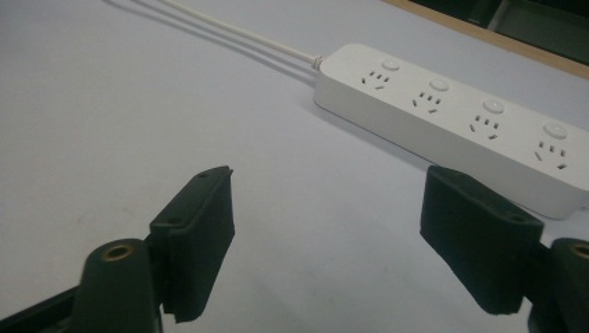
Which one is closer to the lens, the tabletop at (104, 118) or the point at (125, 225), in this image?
Pretty sure it's the point at (125, 225).

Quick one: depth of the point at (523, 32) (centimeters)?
About 126.7 centimeters from the camera.

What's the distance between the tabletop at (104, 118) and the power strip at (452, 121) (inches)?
Approximately 9.8 inches.

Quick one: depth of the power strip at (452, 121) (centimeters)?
I'd say 20.6 centimeters.

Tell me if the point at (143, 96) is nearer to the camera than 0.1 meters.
no

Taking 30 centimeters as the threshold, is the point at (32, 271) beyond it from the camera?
no

